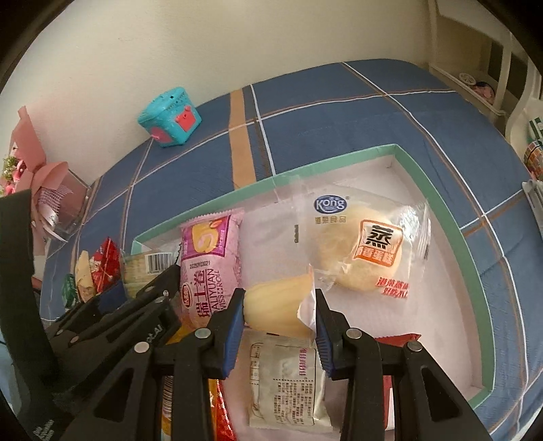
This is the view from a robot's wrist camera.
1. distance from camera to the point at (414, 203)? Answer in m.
0.152m
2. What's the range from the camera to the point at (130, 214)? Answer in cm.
26.0cm
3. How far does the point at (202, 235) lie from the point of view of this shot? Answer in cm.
15.3cm
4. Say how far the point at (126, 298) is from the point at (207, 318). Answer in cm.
9.0cm
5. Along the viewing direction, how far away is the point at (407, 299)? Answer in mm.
127mm
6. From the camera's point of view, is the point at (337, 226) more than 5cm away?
yep
